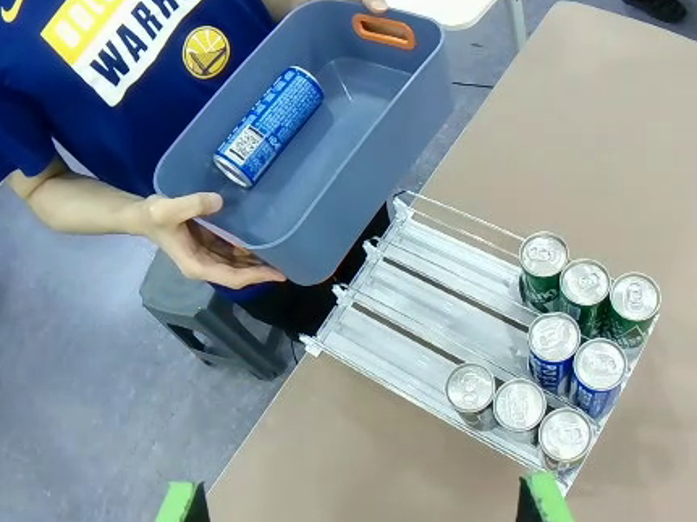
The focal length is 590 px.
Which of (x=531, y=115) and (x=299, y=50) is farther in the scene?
(x=531, y=115)

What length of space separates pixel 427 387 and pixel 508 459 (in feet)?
0.44

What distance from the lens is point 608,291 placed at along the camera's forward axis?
535 millimetres

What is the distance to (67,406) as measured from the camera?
6.481ft

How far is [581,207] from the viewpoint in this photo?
737 millimetres

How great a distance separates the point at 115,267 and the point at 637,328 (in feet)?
6.82

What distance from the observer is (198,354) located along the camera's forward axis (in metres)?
1.85

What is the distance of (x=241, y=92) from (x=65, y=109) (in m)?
0.20

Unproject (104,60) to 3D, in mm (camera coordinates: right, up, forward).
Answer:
(-259, 216, 560)

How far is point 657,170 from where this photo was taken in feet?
2.38

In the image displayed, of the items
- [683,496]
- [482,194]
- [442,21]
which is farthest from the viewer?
[442,21]

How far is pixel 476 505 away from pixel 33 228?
2.59 meters

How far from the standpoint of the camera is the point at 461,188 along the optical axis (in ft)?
2.66

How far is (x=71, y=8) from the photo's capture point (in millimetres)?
517

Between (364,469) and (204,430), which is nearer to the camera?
(364,469)

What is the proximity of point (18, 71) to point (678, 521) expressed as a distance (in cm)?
86.1

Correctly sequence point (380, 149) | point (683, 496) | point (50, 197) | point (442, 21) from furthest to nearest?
1. point (442, 21)
2. point (50, 197)
3. point (683, 496)
4. point (380, 149)

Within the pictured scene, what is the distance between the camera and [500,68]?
82.89 inches

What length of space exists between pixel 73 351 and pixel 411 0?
179.1cm

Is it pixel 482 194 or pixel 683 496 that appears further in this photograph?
pixel 482 194

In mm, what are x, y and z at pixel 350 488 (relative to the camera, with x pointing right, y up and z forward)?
(1, -276, 670)

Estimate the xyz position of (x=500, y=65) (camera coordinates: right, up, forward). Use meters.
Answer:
(0.577, 0.760, 2.115)

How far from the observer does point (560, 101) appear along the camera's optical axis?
826 mm
